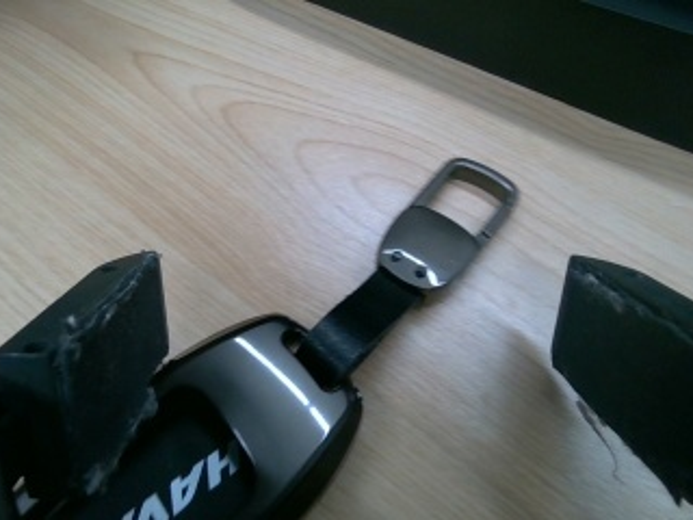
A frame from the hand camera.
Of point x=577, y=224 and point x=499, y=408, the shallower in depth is point x=499, y=408.
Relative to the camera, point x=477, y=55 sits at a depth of 144 mm.
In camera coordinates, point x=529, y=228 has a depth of 121 mm.
